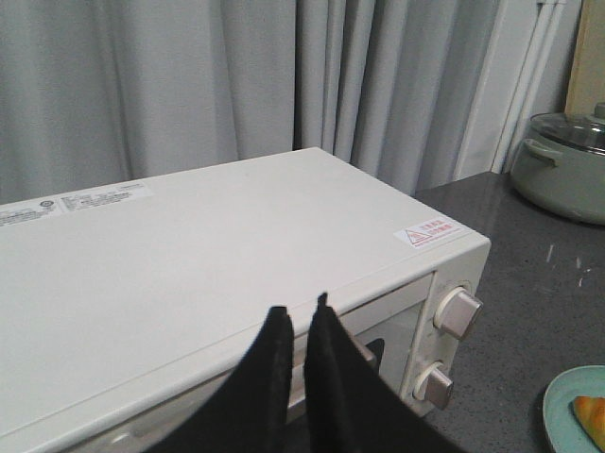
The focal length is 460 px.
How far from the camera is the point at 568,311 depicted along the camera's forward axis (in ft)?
1.967

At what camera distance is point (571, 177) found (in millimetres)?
783

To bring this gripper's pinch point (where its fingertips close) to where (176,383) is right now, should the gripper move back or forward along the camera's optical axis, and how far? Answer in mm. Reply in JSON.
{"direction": "forward", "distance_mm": 81}

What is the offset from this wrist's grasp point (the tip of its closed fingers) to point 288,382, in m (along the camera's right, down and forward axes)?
(-0.002, -0.004, -0.039)

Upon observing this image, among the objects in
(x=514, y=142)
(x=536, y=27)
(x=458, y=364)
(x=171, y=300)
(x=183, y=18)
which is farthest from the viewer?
(x=514, y=142)

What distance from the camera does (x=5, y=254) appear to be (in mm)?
263

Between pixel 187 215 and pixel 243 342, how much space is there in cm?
12.7

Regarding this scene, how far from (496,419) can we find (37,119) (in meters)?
0.507

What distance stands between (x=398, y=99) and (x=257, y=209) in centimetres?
51.7

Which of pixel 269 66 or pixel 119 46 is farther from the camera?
pixel 269 66

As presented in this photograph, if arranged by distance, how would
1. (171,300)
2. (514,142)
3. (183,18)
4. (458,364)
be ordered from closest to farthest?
(171,300), (183,18), (458,364), (514,142)

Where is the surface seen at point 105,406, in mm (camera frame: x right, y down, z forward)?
(-77, 78, 184)

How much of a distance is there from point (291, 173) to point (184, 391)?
0.235 m

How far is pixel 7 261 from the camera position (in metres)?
0.257

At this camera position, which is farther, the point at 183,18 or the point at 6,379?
the point at 183,18

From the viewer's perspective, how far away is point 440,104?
85.1 centimetres

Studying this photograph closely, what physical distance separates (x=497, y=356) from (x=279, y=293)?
1.206ft

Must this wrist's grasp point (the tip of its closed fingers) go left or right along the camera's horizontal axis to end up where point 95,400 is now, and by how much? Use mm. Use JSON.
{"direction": "left", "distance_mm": 82}

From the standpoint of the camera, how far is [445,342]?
0.357 meters

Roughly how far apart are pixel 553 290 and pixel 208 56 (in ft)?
1.760

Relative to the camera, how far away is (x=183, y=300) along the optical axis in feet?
0.800

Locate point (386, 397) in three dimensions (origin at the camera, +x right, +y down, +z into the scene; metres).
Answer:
(0.013, 0.030, 0.075)

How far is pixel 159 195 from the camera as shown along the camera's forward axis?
1.121 feet

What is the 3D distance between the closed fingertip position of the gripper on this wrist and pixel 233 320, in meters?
0.125

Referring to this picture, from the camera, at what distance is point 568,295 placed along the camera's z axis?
630 mm

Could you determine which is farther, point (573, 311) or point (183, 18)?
point (573, 311)

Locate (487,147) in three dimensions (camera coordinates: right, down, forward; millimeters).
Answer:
(388, -126, 987)
